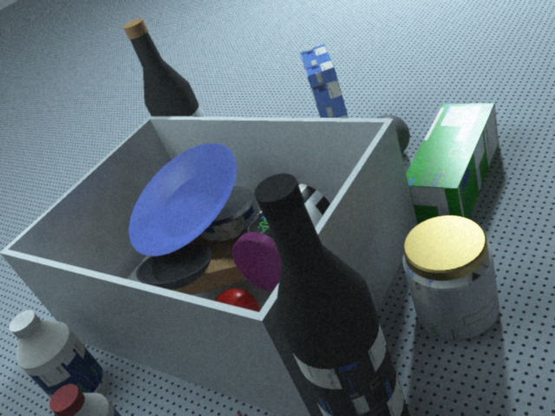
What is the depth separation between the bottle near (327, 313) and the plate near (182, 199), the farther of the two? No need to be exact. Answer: Behind the bottle near (327, 313), at a greater camera distance, sits the plate near (182, 199), by 13 in.
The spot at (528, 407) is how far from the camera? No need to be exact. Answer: The spot at (528, 407) has a depth from the camera of 21 in.
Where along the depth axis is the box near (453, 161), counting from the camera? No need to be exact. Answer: The box near (453, 161) has a depth from the camera of 28 in.
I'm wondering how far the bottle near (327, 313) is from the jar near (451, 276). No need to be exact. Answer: The jar near (451, 276) and the bottle near (327, 313) are 7 in apart.
